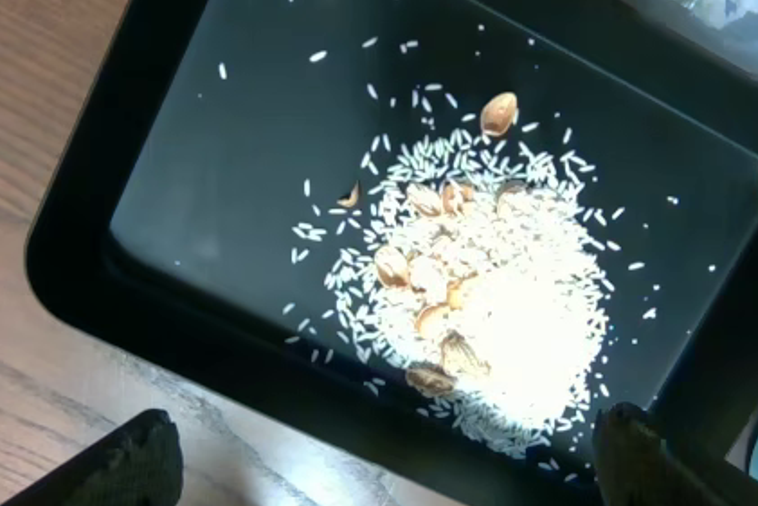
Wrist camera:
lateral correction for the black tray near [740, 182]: right
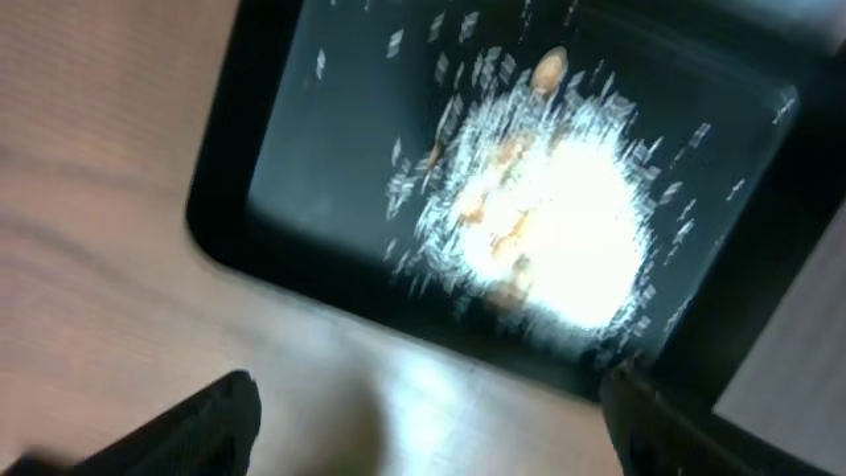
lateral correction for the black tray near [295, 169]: left
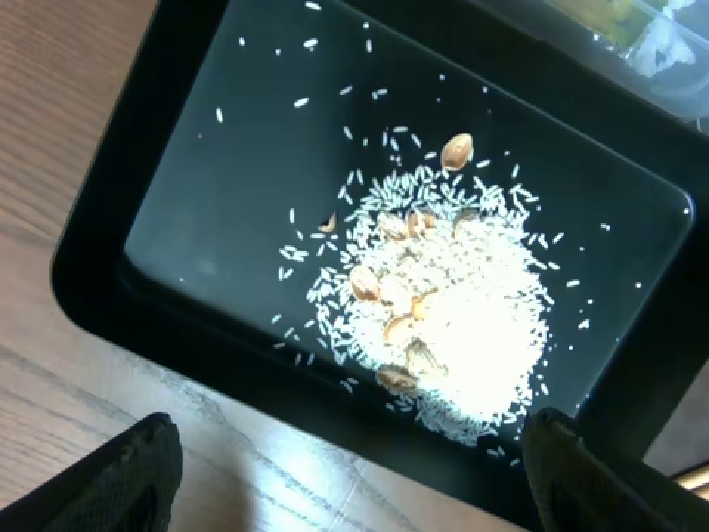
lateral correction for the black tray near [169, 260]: left
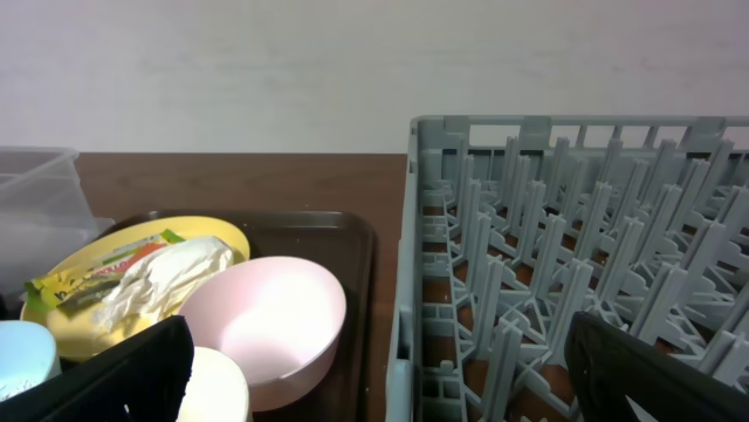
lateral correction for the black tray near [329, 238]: left
